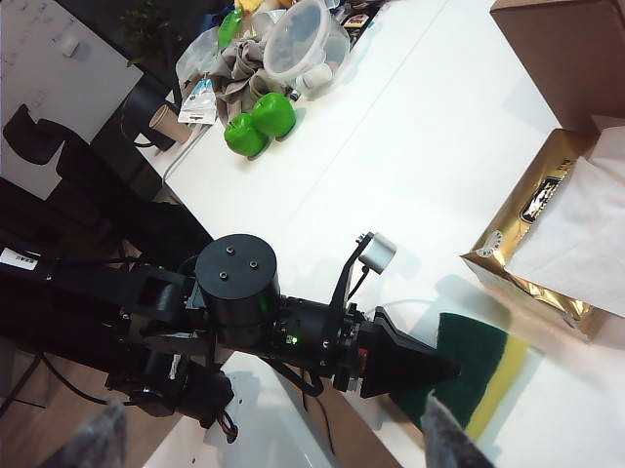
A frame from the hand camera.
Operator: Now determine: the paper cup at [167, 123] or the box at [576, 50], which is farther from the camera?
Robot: I think the paper cup.
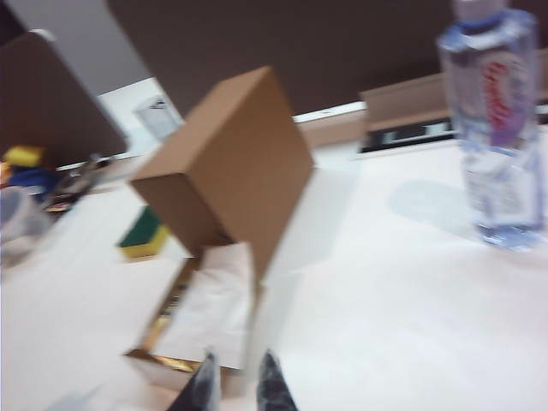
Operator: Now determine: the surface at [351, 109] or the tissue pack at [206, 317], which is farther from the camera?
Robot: I think the surface at [351, 109].
